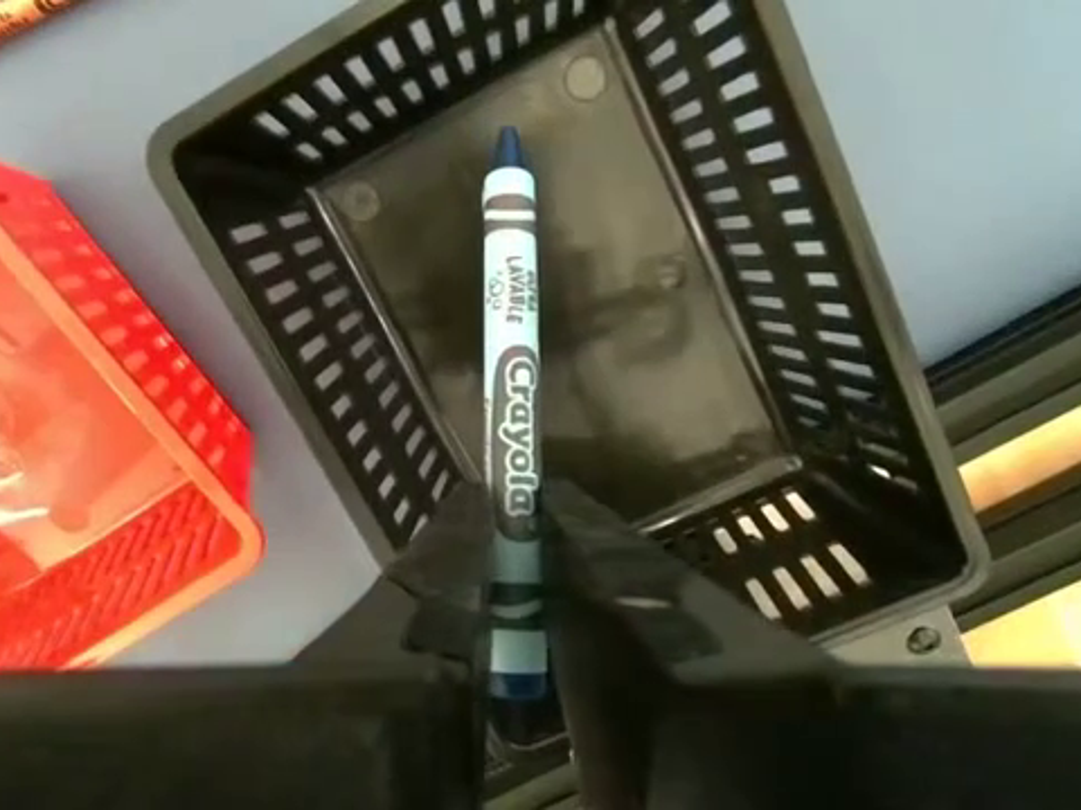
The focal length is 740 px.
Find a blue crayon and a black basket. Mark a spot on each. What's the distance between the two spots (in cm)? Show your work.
Blue crayon: at (510, 199), depth ≈ 11.7 cm
Black basket: at (742, 426), depth ≈ 19.8 cm
Difference in the image plane ≈ 8.0 cm
Depth difference = 19.8 − 11.7 = 8.1 cm
Distance = √(difference in the image plane² + depth difference²) = √(8.0² + 8.1²) = 11.4 cm
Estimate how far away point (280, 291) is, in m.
0.162
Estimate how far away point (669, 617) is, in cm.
6.6
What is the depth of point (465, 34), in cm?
14.4
